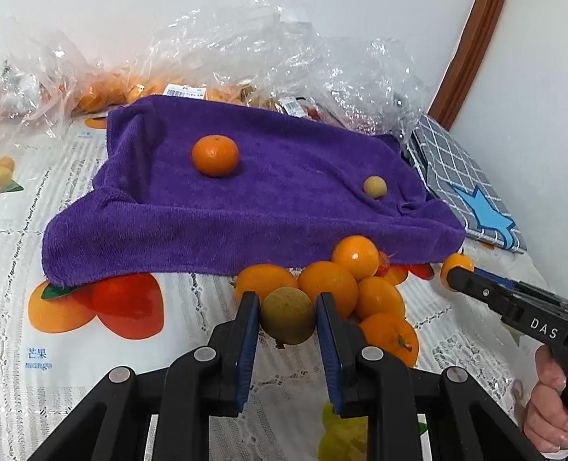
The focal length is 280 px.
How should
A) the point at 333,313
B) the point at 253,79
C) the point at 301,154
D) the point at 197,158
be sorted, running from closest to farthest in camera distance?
the point at 333,313, the point at 197,158, the point at 301,154, the point at 253,79

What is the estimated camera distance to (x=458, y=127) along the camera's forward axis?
2.054 feet

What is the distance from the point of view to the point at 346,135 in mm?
371

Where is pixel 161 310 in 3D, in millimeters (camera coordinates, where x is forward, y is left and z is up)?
(142, 68, -44)

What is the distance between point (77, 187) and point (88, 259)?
0.294ft

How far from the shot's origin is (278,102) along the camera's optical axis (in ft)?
1.216

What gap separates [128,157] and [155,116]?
0.298ft

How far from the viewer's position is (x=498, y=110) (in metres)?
0.510

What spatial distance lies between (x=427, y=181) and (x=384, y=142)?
0.293ft

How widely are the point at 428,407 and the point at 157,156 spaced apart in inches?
10.61

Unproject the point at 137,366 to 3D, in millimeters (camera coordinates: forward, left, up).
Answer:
(113, 72, -66)

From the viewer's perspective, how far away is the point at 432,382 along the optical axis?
67 millimetres

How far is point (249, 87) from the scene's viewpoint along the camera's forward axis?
0.374 metres

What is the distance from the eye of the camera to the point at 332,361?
0.080m

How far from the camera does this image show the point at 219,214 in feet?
0.526

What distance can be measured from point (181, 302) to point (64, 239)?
3.10 inches

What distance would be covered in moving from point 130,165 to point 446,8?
2.477ft

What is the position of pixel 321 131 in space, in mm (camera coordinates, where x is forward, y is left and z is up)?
(359, -50, 132)

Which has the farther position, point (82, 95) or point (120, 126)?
point (82, 95)

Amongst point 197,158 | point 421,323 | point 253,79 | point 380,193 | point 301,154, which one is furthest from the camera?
point 253,79

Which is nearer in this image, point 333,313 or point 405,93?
point 333,313

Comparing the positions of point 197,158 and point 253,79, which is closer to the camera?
point 197,158

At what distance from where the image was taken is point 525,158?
468mm
